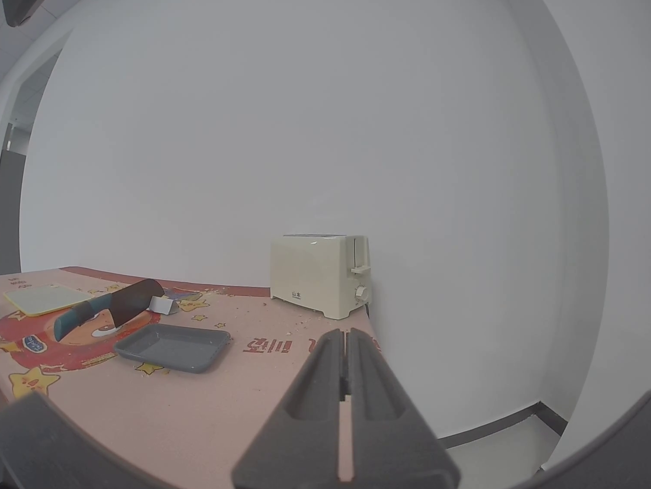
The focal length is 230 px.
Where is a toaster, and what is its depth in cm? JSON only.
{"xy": [317, 271], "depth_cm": 43.7}
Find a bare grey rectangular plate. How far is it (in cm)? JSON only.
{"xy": [179, 348], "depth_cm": 24.6}
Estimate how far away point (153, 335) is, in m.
0.26
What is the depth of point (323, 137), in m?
0.67
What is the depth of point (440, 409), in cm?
65.0
